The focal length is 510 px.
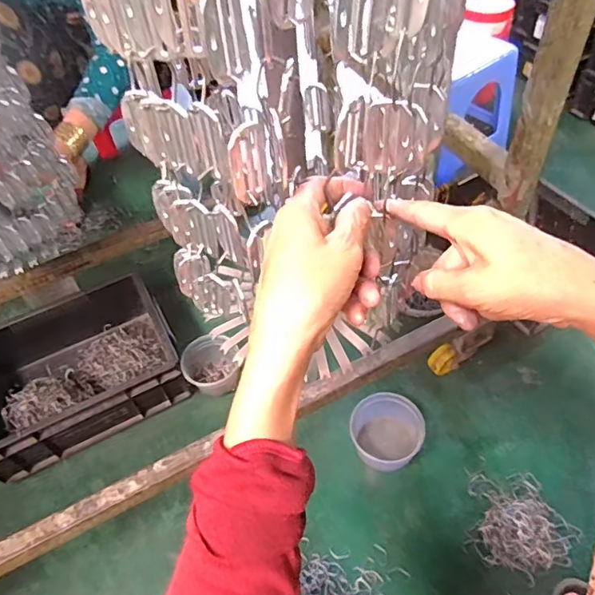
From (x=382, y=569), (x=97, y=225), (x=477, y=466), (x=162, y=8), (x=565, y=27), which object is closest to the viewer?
(x=162, y=8)

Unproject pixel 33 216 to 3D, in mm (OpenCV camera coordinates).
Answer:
(-378, -114, 755)

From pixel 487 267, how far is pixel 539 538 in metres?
0.595

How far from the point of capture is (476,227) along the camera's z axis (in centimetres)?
29.4

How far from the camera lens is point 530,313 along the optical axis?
27.5 centimetres

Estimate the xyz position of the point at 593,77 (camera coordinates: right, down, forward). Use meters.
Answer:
(0.731, -0.540, 1.245)

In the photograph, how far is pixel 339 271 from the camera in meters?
0.285

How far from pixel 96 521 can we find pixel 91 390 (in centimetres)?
31.7

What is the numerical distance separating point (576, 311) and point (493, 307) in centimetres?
4.2

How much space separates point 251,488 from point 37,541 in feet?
1.639

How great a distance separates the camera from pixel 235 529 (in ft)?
0.869

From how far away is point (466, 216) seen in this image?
0.989 ft

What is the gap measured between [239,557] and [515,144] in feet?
1.670

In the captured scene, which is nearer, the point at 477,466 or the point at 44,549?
the point at 44,549

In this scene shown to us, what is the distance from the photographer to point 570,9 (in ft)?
1.438

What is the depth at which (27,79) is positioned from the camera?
982 millimetres

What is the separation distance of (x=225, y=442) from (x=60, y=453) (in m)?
0.674

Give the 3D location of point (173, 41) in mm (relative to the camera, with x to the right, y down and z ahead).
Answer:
(-60, -124, 256)

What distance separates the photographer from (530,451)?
785mm

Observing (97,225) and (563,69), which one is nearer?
(563,69)

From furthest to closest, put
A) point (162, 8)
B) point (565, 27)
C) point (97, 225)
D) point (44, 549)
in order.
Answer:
point (97, 225), point (44, 549), point (565, 27), point (162, 8)

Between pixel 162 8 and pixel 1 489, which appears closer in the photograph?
pixel 162 8

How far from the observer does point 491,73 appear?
3.630 feet
